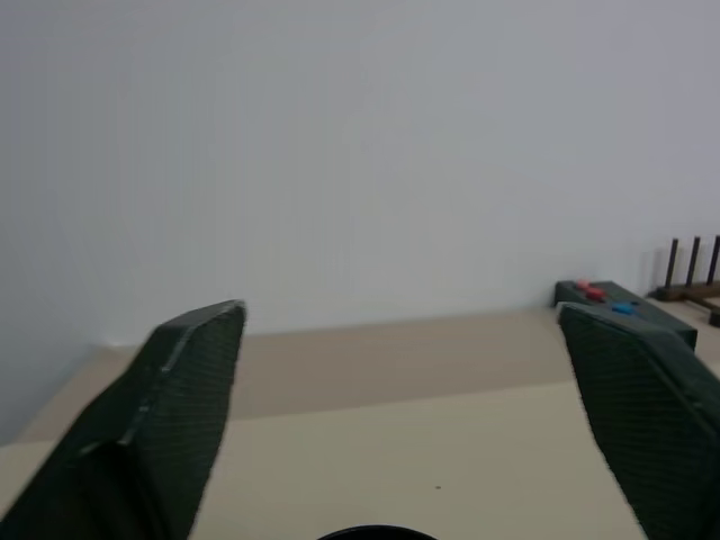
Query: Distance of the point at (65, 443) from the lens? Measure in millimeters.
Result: That's 58 millimeters.
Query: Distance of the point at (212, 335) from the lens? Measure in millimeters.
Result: That's 82 millimeters.
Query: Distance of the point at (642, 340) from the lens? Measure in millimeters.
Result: That's 73 millimeters.
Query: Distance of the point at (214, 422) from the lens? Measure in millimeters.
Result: That's 81 millimeters.
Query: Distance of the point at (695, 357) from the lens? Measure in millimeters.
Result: That's 69 millimeters.
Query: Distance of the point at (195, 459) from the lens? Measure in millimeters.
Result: That's 72 millimeters.
